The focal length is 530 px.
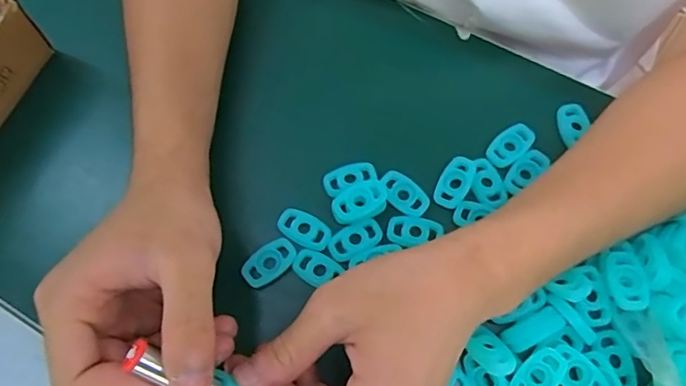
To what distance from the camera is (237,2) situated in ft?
1.154

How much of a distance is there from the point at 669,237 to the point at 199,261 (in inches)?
9.62

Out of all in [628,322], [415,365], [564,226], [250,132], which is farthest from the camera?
[250,132]

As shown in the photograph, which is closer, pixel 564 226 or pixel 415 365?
pixel 415 365

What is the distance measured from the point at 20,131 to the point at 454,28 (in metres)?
0.302

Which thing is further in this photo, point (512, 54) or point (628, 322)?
point (512, 54)

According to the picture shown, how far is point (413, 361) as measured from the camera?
8.66 inches

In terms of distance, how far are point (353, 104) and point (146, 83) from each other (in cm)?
13.4

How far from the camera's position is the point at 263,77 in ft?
1.142

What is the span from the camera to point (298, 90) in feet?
1.166

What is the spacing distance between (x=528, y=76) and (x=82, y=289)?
11.42 inches

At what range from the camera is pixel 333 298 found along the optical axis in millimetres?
237

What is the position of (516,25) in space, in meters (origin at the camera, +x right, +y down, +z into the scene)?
(0.112, -0.108, 0.345)

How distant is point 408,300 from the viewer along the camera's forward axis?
231mm

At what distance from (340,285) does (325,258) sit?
0.063 m

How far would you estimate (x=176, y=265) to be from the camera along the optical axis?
9.04 inches

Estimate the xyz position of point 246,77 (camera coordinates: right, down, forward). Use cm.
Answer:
(-6.2, -7.5, 34.3)

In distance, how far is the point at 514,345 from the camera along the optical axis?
0.279 metres

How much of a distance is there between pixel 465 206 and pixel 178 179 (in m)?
0.162

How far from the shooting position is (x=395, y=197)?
0.318 metres

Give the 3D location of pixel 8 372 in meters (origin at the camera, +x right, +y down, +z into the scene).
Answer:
(-0.253, 0.136, 0.404)

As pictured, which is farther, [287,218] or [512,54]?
[512,54]

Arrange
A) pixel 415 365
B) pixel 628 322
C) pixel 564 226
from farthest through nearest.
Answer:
pixel 628 322, pixel 564 226, pixel 415 365
